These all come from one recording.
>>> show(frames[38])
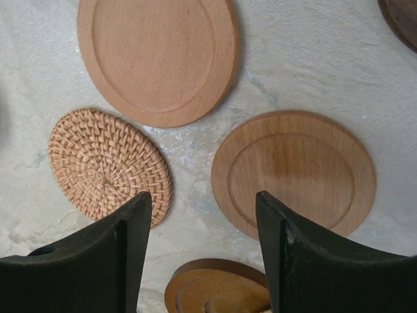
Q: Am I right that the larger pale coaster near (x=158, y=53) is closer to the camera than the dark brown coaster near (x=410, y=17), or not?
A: no
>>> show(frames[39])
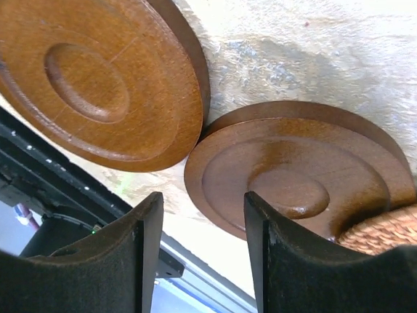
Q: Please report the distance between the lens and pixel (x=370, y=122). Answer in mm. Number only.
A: 109
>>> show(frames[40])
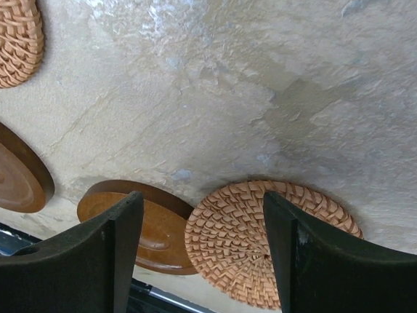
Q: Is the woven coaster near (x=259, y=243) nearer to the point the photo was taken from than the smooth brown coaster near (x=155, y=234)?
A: yes
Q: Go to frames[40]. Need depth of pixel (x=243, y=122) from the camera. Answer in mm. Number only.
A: 131
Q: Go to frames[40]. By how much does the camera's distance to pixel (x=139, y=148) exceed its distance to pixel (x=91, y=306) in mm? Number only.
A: 82
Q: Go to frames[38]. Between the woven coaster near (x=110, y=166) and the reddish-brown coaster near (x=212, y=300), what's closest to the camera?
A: woven coaster
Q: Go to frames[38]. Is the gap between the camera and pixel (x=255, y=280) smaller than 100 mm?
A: no
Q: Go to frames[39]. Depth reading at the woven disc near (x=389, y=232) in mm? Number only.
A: 127
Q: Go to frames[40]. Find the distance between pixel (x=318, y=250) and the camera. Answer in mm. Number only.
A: 77
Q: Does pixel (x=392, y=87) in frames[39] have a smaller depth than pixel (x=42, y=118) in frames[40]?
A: yes
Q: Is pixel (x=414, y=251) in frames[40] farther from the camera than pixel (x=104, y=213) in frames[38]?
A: no
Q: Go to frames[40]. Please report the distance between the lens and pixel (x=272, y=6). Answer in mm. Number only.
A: 95
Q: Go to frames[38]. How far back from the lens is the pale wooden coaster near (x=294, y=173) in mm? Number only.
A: 157
